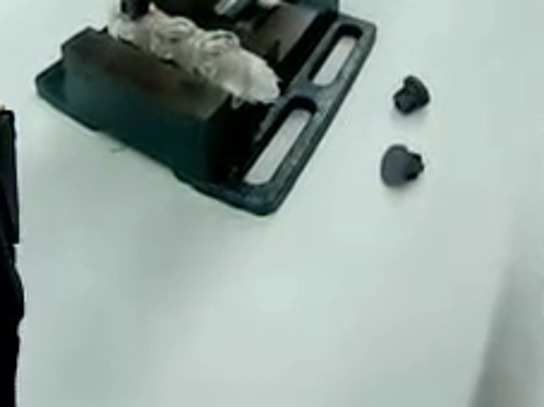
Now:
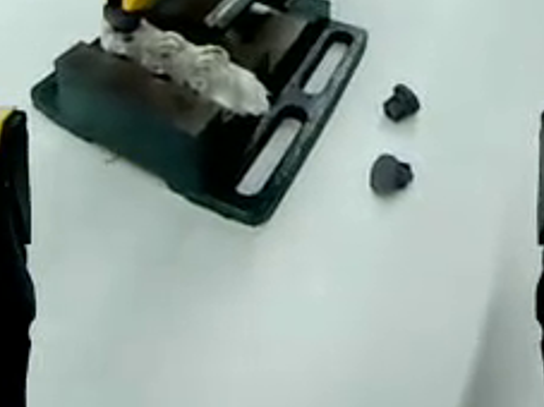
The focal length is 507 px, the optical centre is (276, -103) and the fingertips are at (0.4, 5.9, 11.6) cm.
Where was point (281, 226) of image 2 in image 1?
[290, 217]
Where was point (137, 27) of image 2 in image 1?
[146, 11]
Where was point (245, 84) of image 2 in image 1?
[255, 71]
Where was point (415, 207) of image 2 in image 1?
[425, 199]
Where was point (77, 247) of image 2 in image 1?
[80, 238]
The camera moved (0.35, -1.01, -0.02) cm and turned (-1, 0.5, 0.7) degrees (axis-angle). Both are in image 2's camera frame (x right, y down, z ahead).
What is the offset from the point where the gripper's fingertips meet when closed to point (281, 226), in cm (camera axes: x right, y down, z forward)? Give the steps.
Match in image 1: (290, 217)
Lens distortion: too large to triangulate
Estimated depth ≈ 18.0 cm
Right of the camera ≈ 0.2 cm
Down from the camera ≈ 13.8 cm
From the fingertips = (right, down, depth) - fingertips = (0.2, 13.8, 18.0) - (0.4, 5.9, 11.6) = (-0.2, 7.9, 6.4) cm
Is that point where the fingertips would close? no
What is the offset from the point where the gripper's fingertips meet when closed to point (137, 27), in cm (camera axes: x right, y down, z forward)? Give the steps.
Match in image 1: (146, 11)
Lens distortion: too large to triangulate
Estimated depth ≈ 21.7 cm
Right of the camera ≈ -6.2 cm
Down from the camera ≈ 5.9 cm
From the fingertips = (right, down, depth) - fingertips = (-6.2, 5.9, 21.7) - (0.4, 5.9, 11.6) = (-6.6, 0.0, 10.1) cm
Is that point where the fingertips would close? no
